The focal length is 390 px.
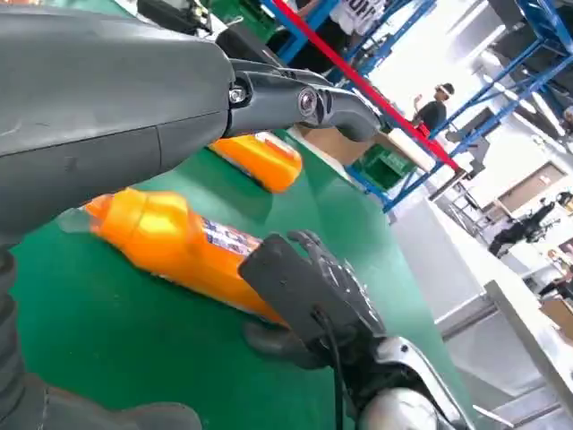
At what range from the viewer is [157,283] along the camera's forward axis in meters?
0.335

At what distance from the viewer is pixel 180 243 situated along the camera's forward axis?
30.9cm

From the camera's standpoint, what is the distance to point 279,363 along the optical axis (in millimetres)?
370

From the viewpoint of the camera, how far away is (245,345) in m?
0.355

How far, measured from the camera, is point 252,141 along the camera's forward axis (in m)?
0.540

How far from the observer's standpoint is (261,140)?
1.814ft

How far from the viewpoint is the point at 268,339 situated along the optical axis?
35.2 centimetres

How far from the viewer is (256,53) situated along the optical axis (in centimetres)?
79.8
